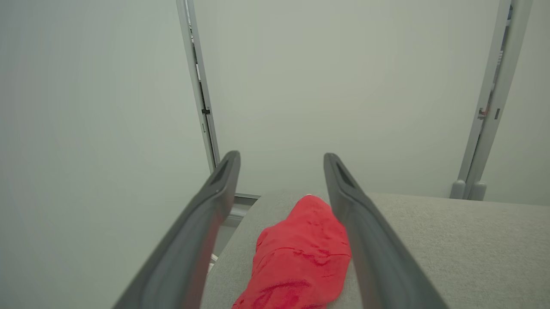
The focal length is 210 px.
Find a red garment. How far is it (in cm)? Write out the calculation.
Location: (302, 256)
Opposite edges: (256, 246), (344, 278)
Apparent span = √((344 − 256)² + (278 − 246)²) = 94 px
True span ≈ 13.1 cm
Distance from the camera = focal length × true span ÷ apparent span = 210 × 13.1 ÷ 94 = 29.3 cm
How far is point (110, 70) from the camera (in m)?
0.454
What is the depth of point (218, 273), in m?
0.338
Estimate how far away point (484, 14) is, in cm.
55.8
